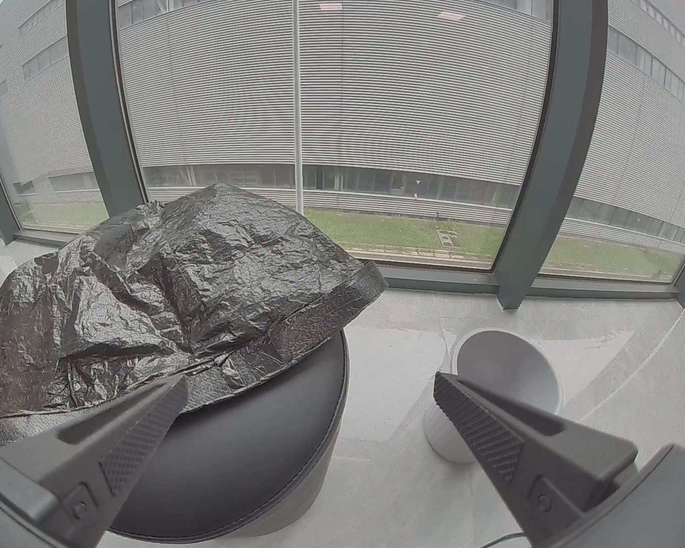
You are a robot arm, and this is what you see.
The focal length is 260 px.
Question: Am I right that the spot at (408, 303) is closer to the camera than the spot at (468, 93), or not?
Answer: No

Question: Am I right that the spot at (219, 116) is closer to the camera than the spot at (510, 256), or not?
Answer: Yes

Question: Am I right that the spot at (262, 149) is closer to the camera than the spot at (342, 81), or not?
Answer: No

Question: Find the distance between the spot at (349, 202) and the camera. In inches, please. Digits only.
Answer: 32.7

